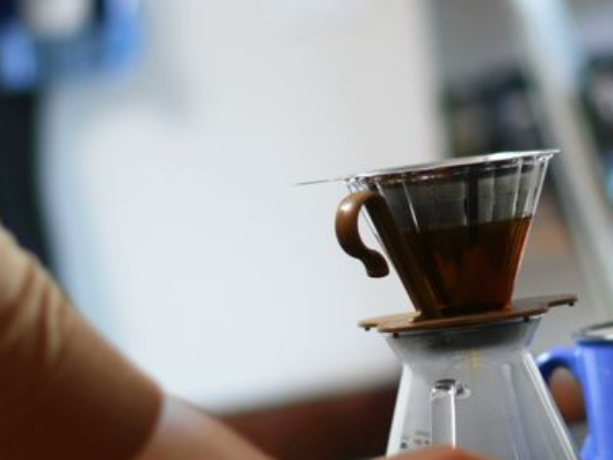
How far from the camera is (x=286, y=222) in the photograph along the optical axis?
3.03 metres

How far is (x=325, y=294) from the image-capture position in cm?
305

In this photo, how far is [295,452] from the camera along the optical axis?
2418 mm

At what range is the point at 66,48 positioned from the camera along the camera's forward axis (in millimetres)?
2961

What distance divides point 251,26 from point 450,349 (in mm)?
2223

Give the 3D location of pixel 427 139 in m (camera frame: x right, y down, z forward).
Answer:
(0.21, -0.15, 3.05)

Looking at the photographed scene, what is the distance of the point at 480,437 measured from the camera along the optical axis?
83 cm

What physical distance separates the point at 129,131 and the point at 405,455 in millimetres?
2357

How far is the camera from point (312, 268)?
305 cm

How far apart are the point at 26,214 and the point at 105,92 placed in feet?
0.82

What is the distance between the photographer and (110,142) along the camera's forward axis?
3.03 m

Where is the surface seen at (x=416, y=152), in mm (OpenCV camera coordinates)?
(188, -132, 3056)

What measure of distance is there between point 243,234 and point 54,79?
15.9 inches

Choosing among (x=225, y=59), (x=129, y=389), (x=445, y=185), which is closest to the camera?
(x=129, y=389)

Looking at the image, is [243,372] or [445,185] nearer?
[445,185]

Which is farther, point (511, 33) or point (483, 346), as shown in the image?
point (511, 33)

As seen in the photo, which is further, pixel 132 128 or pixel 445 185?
pixel 132 128

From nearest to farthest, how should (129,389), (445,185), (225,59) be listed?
1. (129,389)
2. (445,185)
3. (225,59)

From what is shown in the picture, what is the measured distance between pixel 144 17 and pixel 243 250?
42cm

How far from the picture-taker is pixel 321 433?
2526 mm

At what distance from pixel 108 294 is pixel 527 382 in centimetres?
223

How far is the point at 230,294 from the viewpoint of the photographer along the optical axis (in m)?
3.04

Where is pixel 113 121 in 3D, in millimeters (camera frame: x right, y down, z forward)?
(-321, -181, 3026)
